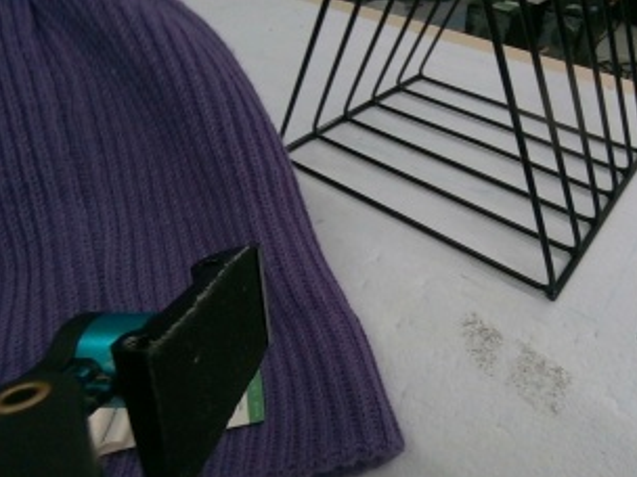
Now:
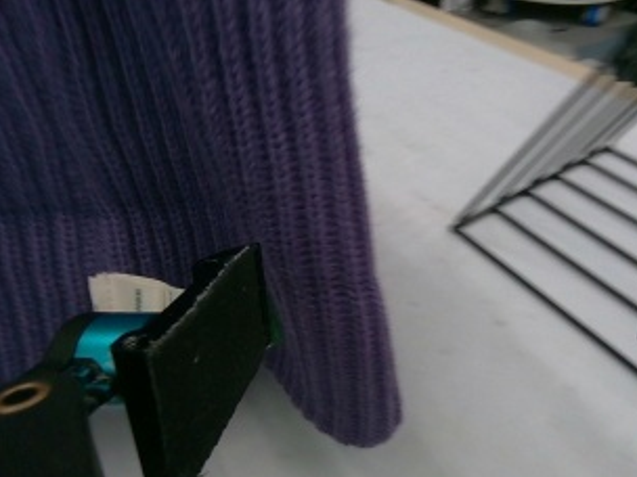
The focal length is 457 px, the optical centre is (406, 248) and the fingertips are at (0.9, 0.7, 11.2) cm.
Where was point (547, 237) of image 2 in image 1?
[379, 157]
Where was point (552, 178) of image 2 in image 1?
[370, 105]
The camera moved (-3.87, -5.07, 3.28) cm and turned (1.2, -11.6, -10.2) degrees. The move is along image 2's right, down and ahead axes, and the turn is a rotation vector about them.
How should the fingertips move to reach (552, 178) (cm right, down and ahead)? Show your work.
Same point in image 1: (370, 105)
Lens distortion: small
Without the rotation = (370, 105) rotated by (-1.2, 11.6, 10.2) degrees = (488, 118)
Shift in x = 488 - 552 = -64 px
Pixels from centre = 488 - 406 = 82 px
Depth = (focal length · move right - pixels from centre · move ahead) / shift = (457 · (-3.87) - 82 · 3.28) / (-64) = (-1768.59 - 268.96) / (-64) = -2037.55 / (-64) = 31.8 cm
Right of the camera = (x - centre x) · depth / focal length = (552 - 406) · 31.8 / 457 = 10.2 cm
Down from the camera = (y - centre y) · depth / focal length = (178 - 248) · 31.8 / 457 = -4.9 cm
From the fingertips = (right, down, depth) - fingertips = (10.2, -4.9, 31.8) - (0.9, 0.7, 11.2) = (9.3, -5.6, 20.6) cm
Would closing now pinch that exact spot? no
